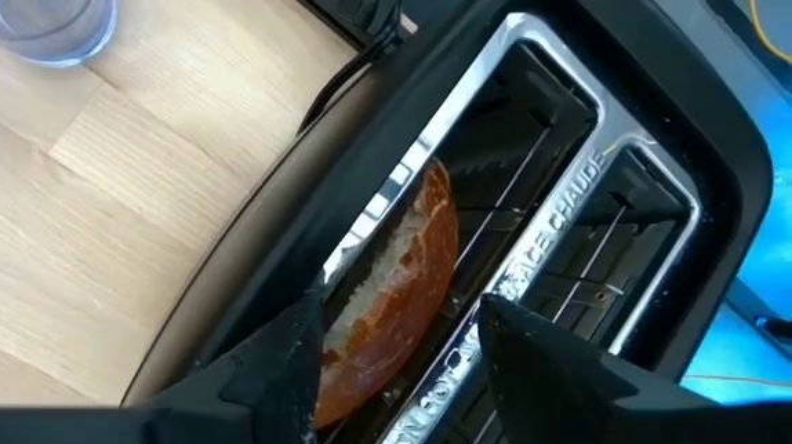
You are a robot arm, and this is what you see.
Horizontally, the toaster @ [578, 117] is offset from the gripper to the right.
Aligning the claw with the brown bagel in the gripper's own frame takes one centimetre to the left and one centimetre down.
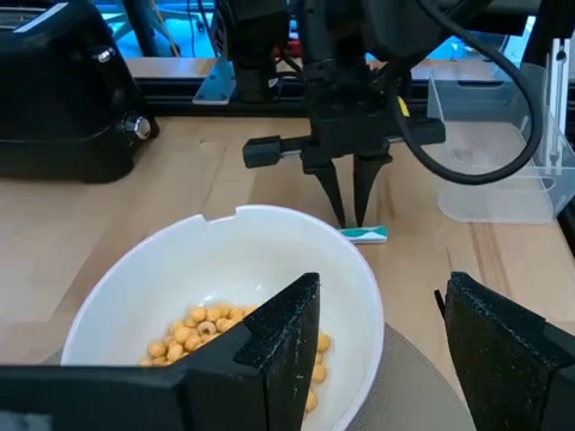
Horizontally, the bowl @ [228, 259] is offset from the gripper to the left.
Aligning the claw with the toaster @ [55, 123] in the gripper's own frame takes thirty centimetres to the left and one centimetre up.
